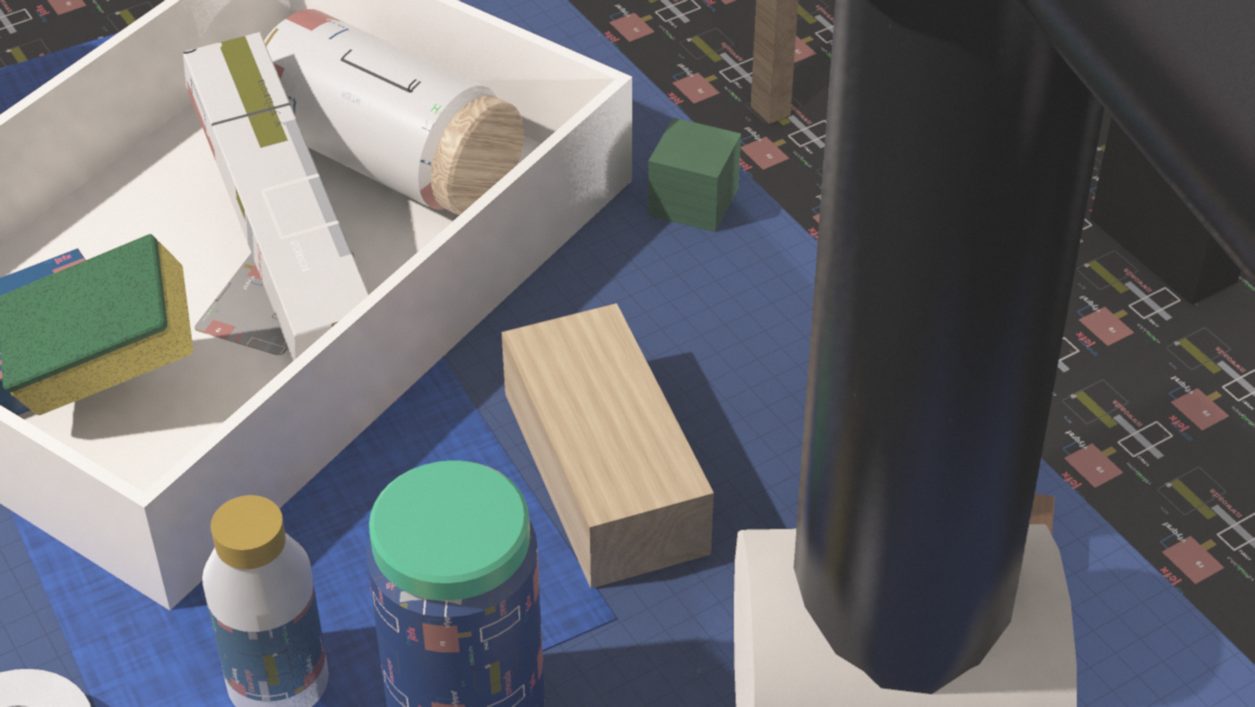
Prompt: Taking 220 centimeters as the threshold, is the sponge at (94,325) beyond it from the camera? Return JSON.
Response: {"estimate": false}

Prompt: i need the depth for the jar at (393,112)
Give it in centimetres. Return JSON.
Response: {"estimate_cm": 115.4}

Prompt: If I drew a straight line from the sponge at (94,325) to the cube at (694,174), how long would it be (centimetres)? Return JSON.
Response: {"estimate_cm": 33.6}

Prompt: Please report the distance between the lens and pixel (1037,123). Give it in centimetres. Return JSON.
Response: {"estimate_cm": 57.1}

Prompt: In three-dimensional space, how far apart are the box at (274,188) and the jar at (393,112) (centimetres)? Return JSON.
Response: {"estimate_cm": 8.3}

